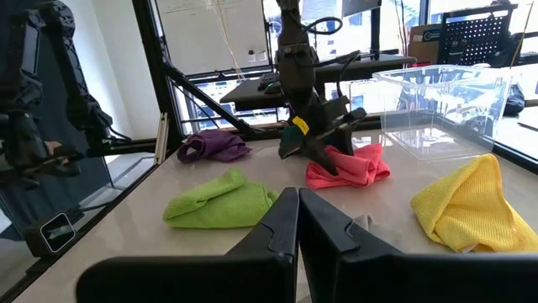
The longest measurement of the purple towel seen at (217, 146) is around 149 mm.
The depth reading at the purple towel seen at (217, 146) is 649 mm.
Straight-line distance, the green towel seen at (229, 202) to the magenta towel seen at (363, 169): 218 mm.
